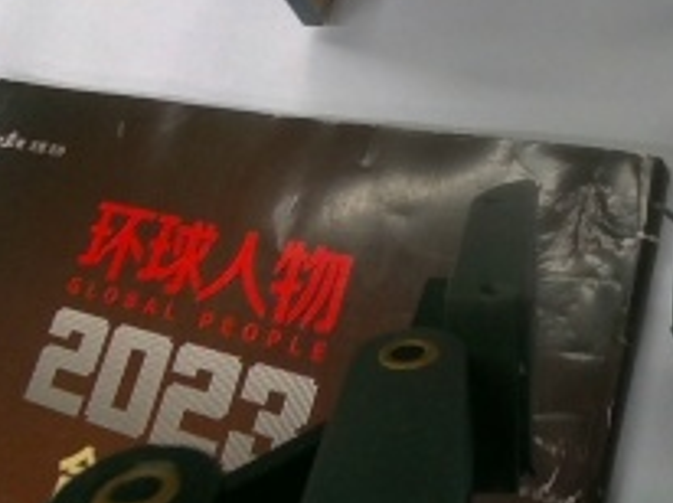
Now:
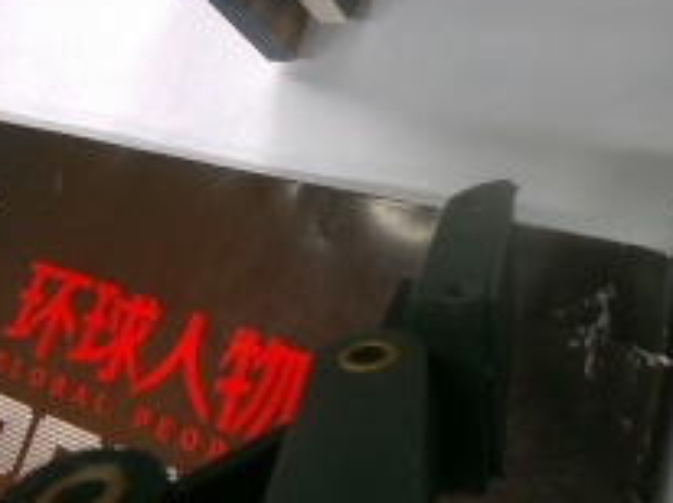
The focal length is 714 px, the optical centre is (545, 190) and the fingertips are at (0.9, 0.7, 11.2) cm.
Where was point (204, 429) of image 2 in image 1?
[263, 323]
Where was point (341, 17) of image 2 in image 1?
out of view
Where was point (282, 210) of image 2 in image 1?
[322, 148]
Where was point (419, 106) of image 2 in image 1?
[432, 60]
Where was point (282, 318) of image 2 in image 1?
[327, 231]
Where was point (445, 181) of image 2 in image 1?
[459, 118]
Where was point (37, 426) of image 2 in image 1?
[113, 334]
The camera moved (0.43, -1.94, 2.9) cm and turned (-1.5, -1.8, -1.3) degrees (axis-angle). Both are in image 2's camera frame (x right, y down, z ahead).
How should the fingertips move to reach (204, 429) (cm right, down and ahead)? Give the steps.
Match in image 1: (263, 323)
Lens distortion: small
With the camera's turn undone = (263, 323) rotated by (1.5, 1.8, 1.3) degrees = (287, 296)
Disparity in y = 296 − 429 = -133 px
Pixels from centre = 296 − 190 = 106 px
Depth = (focal length × move down − pixels from centre × move ahead) / disparity = (714 × (-1.94) − 106 × 2.9) / (-133) = (-1385.16 − 307.4) / (-133) = -1692.56 / (-133) = 12.7 cm
Right of the camera = (x − centre x) × depth / focal length = (204 − 545) × 12.7 / 714 = -6.1 cm
Down from the camera = (y − centre y) × depth / focal length = (429 − 190) × 12.7 / 714 = 4.3 cm
From the fingertips = (right, down, depth) − fingertips = (-6.1, 4.3, 12.7) − (0.9, 0.7, 11.2) = (-7.0, 3.6, 1.5) cm
Between the fingers? no
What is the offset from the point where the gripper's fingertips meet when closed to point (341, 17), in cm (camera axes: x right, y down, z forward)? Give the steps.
Match in image 1: out of view, so can't triangulate
Depth by eye ≈ 14.1 cm
Right of the camera = (x − centre x) × depth / focal length = (341 − 545) × 14.1 / 714 = -4.0 cm
Down from the camera = (y − centre y) × depth / focal length = (17 − 190) × 14.1 / 714 = -3.4 cm
From the fingertips = (right, down, depth) − fingertips = (-4.0, -3.4, 14.1) − (0.9, 0.7, 11.2) = (-4.9, -4.1, 2.9) cm
Between the fingers? no
